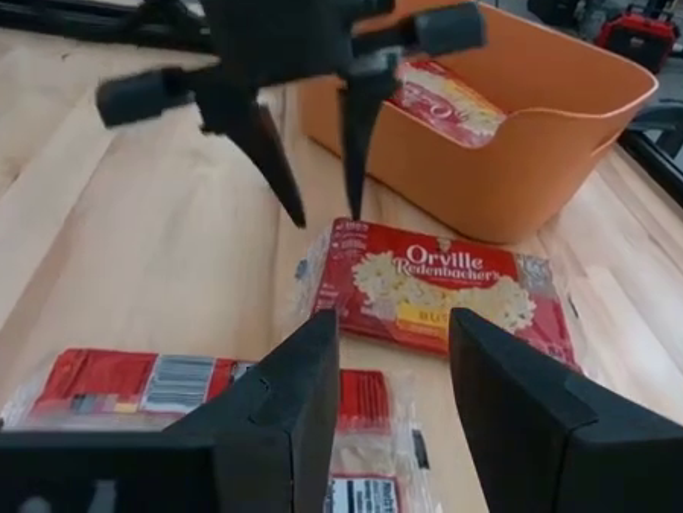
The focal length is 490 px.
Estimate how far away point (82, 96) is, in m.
0.44
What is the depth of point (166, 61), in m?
0.53
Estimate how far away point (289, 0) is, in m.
0.18
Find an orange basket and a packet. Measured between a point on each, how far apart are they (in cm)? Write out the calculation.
Orange basket: pixel (571, 92), depth ≈ 42.8 cm
Packet: pixel (388, 274), depth ≈ 31.1 cm
Offset across the image ≈ 22.6 cm
Depth offset = 42.8 - 31.1 = 11.7 cm
Straight-line distance = sqrt(offset across the image^2 + depth offset^2) = sqrt(22.6^2 + 11.7^2) = 25.4 cm
